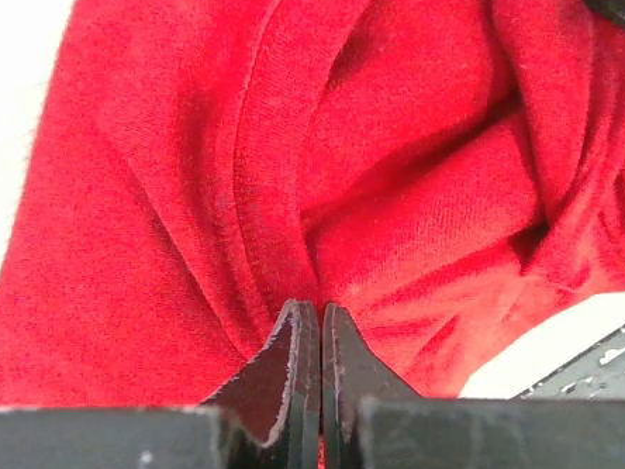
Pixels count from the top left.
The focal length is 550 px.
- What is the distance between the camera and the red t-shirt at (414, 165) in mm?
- I'd say 160mm.
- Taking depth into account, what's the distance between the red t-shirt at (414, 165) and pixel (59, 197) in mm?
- approx 105mm
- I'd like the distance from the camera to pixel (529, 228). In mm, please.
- About 164mm from the camera.
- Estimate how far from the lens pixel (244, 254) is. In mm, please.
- Its depth is about 152mm.
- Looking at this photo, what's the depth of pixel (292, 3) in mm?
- It's 148mm away.
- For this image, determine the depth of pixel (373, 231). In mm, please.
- Its depth is about 153mm.
